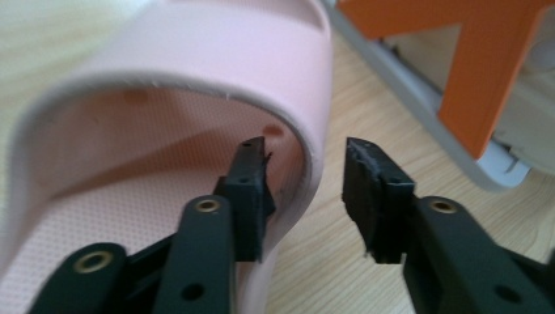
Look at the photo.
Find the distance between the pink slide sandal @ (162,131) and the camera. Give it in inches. The pink slide sandal @ (162,131) sits about 5.3 inches away.
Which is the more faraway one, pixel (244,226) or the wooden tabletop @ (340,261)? The wooden tabletop @ (340,261) is farther.
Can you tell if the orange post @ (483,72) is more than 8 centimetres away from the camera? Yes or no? yes
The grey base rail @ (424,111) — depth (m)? 0.192 metres.
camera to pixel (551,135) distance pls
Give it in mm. Roughly 170 millimetres from the viewpoint.
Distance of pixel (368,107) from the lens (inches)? Close to 7.5 inches.
